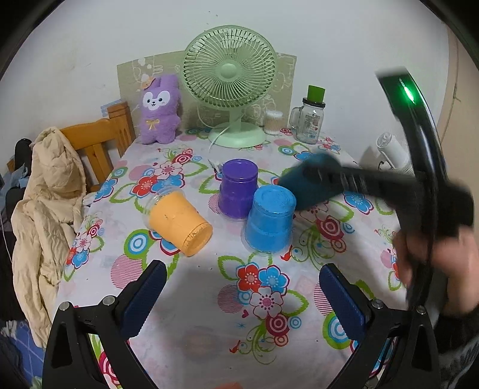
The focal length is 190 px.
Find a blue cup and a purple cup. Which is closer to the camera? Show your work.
Blue cup: at (271, 218), depth: about 21.1 cm
Purple cup: at (238, 187), depth: about 25.5 cm
Comparison: 21.1 < 25.5
Closer to the camera: blue cup
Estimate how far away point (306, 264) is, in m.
0.244
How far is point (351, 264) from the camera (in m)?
0.240
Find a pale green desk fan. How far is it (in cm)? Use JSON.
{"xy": [230, 81], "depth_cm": 32.1}
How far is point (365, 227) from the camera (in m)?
0.295
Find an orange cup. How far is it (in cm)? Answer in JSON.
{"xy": [180, 223], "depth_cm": 22.2}
